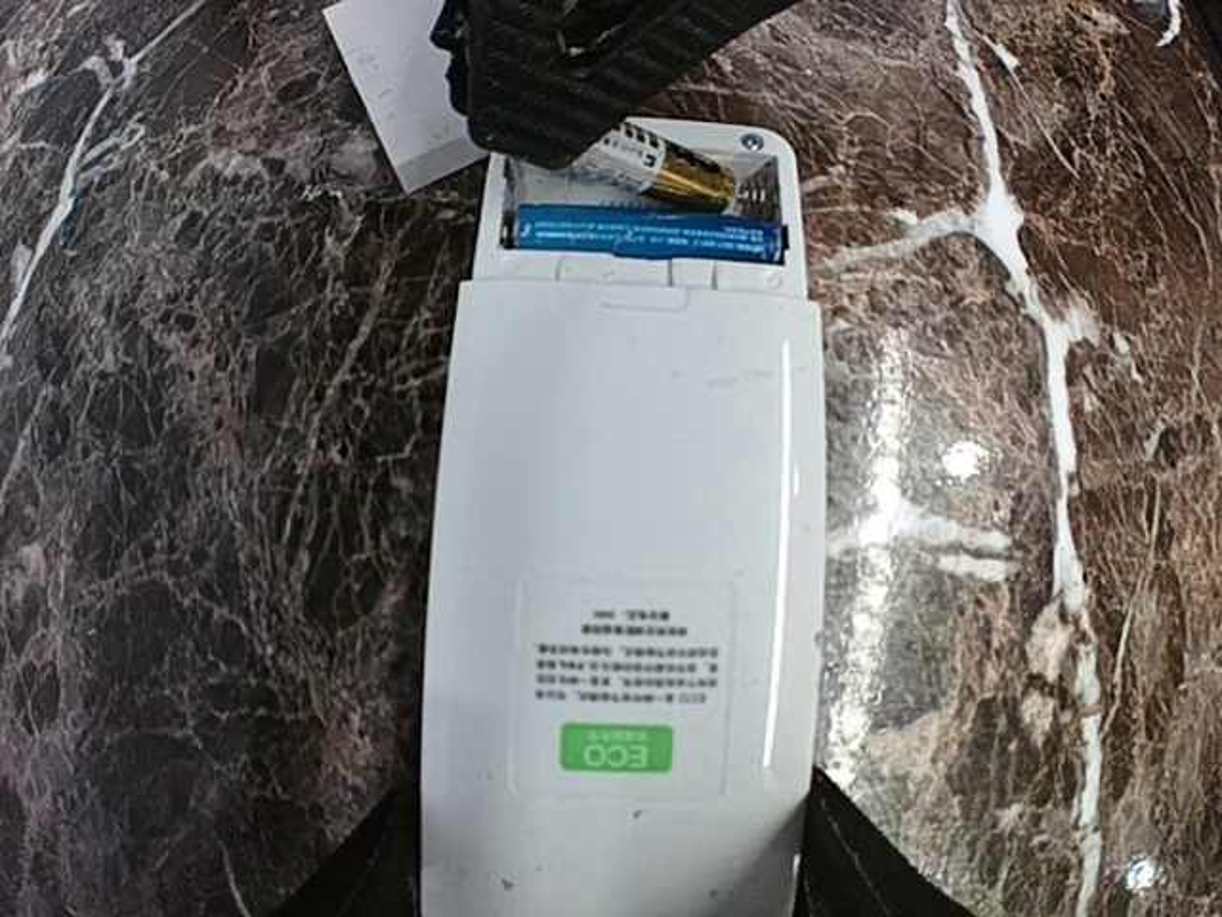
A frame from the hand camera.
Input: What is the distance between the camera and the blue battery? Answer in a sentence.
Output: Relative to the camera, the blue battery sits at a depth of 9.8 cm.
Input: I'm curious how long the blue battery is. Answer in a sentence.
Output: The object referred to as the blue battery is roughly 4.4 cm long.
